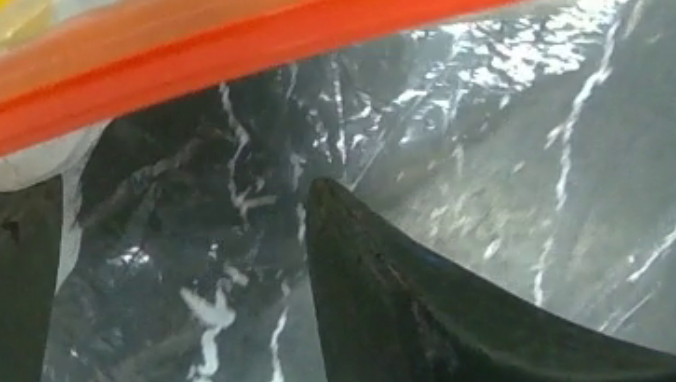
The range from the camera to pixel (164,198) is 17.7 cm.
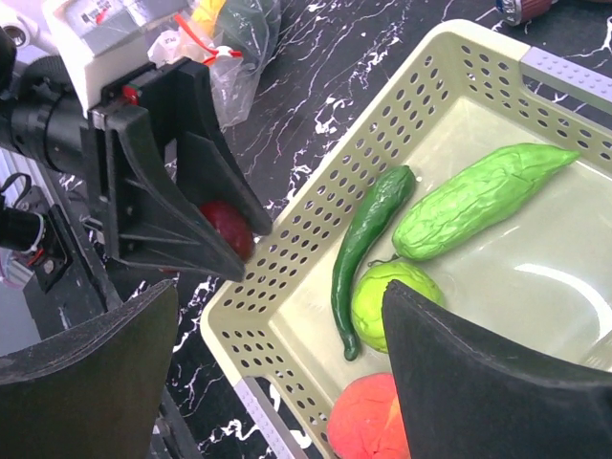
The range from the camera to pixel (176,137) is 27.3 cm.
